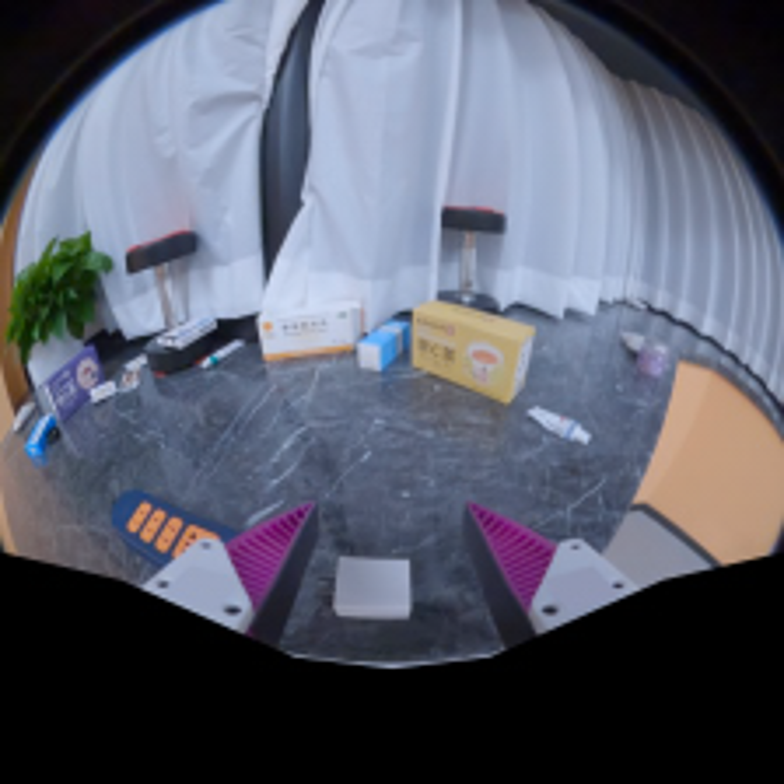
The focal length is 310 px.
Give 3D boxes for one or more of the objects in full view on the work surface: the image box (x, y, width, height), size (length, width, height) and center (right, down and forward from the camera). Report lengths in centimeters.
white small box: [332, 556, 78, 64], [5.0, 4.1, 2.8], [-1.3, 14.4, 18.5] cm

